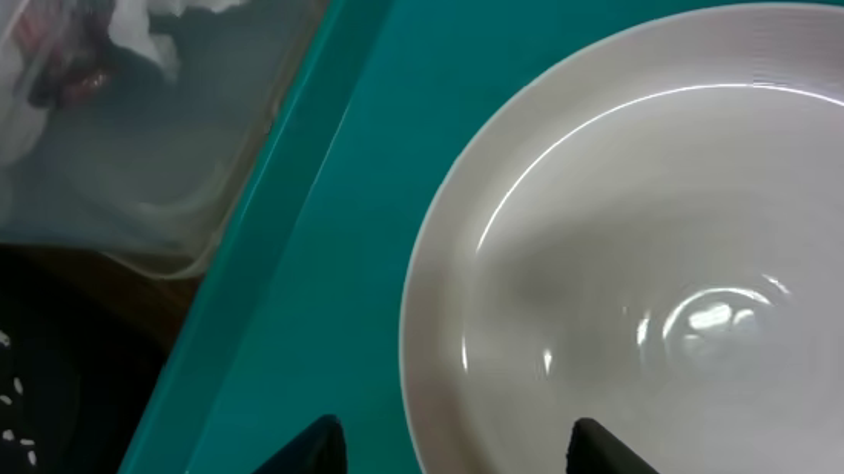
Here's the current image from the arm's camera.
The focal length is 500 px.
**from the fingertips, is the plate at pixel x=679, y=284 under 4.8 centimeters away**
no

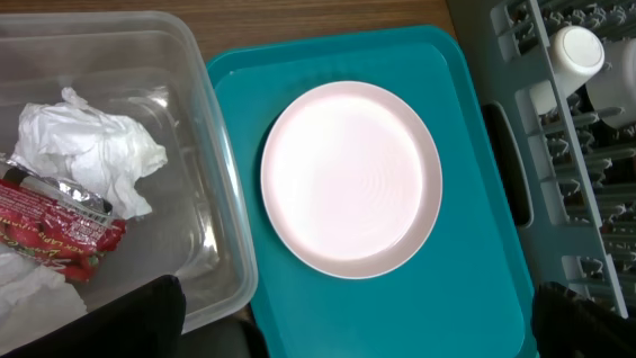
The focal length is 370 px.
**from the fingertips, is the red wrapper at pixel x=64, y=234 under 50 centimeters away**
yes

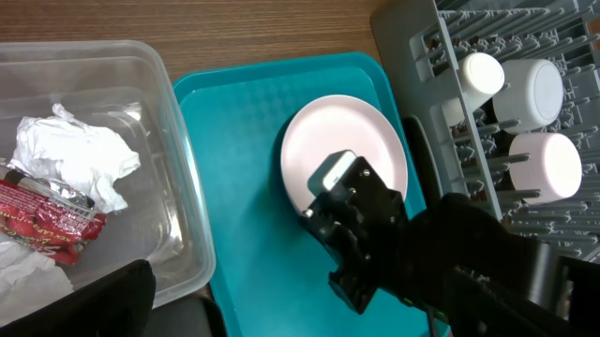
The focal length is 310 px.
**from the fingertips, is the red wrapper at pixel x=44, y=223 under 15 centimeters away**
no

